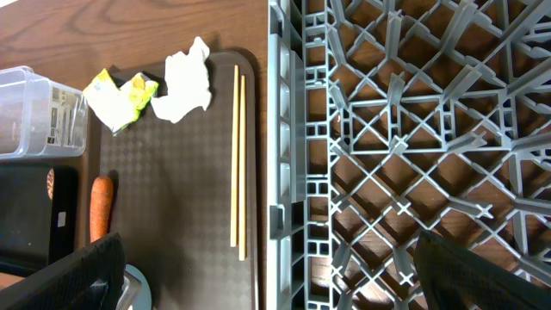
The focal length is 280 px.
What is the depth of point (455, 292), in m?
0.06
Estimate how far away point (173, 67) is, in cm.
38.8
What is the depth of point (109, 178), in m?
0.43
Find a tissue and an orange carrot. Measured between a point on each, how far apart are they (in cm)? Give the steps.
Tissue: pixel (186, 73), depth ≈ 38.1 cm
Orange carrot: pixel (102, 188), depth ≈ 42.0 cm
Difference in the image plane ≈ 21.4 cm
Depth difference = 42.0 − 38.1 = 3.9 cm
Distance = √(difference in the image plane² + depth difference²) = √(21.4² + 3.9²) = 21.8 cm
